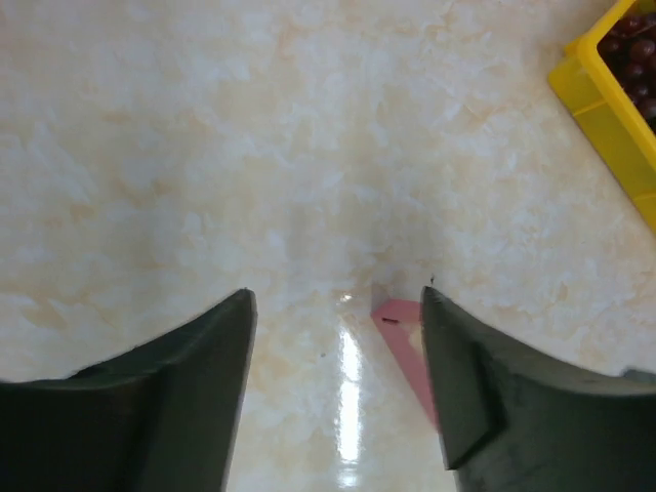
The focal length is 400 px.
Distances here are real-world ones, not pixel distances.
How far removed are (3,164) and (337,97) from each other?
0.252 meters

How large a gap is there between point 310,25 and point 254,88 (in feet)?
0.265

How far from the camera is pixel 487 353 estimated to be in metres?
0.086

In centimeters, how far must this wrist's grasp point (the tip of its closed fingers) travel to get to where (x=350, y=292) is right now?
19.3

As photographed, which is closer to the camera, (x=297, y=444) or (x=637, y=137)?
(x=297, y=444)

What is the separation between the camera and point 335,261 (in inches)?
13.31

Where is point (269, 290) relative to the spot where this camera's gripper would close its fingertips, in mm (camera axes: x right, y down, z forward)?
(-52, 16, 168)

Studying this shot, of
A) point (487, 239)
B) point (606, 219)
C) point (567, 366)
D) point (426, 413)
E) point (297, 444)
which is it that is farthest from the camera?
point (606, 219)

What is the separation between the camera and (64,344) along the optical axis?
0.880 feet

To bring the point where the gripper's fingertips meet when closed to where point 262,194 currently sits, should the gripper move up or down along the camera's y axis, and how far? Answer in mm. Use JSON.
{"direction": "up", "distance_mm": 61}

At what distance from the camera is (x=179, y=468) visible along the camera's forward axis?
0.265 feet

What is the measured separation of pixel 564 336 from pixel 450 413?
14.83 inches

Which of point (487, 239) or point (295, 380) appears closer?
point (295, 380)

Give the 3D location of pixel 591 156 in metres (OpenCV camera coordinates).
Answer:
(0.295, -0.103, 0.452)

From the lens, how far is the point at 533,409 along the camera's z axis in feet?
0.205

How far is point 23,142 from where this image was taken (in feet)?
0.884

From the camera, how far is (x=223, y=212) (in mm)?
311

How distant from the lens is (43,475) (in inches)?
1.90

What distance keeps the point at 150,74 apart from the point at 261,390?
25.6cm

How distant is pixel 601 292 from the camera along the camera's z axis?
0.440 meters

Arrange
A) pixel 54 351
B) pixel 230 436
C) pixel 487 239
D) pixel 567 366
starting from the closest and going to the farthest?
1. pixel 567 366
2. pixel 230 436
3. pixel 54 351
4. pixel 487 239

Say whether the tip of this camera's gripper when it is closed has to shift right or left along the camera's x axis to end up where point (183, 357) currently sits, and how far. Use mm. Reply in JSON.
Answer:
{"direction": "left", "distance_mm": 32}

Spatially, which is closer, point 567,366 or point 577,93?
point 567,366

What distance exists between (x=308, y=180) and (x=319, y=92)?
0.259 ft

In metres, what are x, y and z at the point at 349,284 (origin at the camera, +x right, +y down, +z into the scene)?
(0.013, 0.032, 0.341)

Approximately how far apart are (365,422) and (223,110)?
0.281 metres

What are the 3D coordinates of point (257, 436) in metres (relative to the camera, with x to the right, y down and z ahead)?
(-0.058, 0.146, 0.306)
